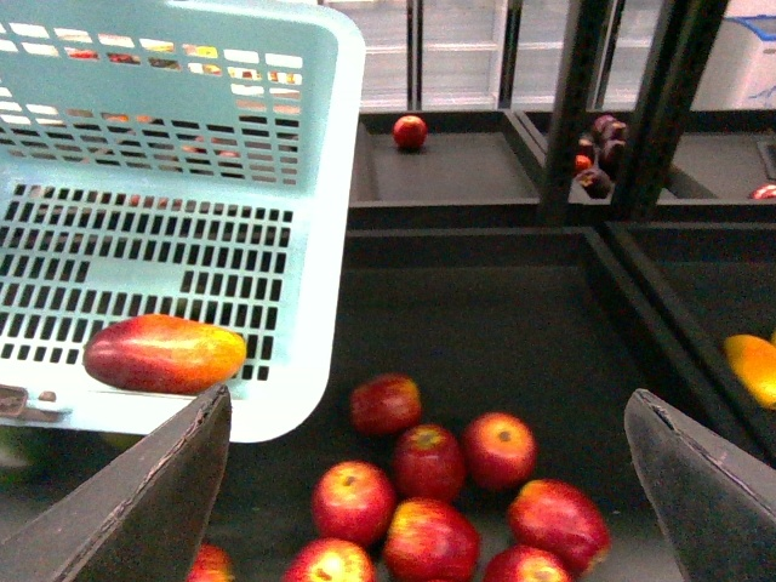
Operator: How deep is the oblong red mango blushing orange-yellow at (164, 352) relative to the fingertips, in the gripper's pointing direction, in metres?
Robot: About 0.222 m, forward only.
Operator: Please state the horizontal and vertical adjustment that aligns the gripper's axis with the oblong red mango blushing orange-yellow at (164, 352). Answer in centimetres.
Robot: It's 18.1 cm to the left and 15.2 cm down.
